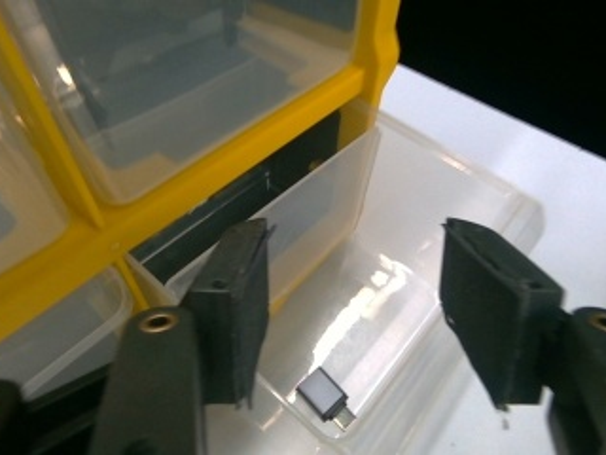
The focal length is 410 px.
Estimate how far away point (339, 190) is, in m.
0.190
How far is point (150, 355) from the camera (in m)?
0.061
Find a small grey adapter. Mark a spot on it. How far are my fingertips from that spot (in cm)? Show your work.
Where the fingertips would meet: at (348, 254), depth: about 11.4 cm
Small grey adapter: at (324, 393), depth: about 17.4 cm
Forward = object depth - fingertip depth = 17.4 - 11.4 = 6.0 cm
Right of the fingertips: about -0.5 cm
Down from the fingertips: about 6.3 cm
Straight-line distance = sqrt(forward^2 + right^2 + down^2) = sqrt(6.0^2 + (-0.5)^2 + 6.3^2) = 8.7 cm
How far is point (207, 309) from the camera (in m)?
0.074
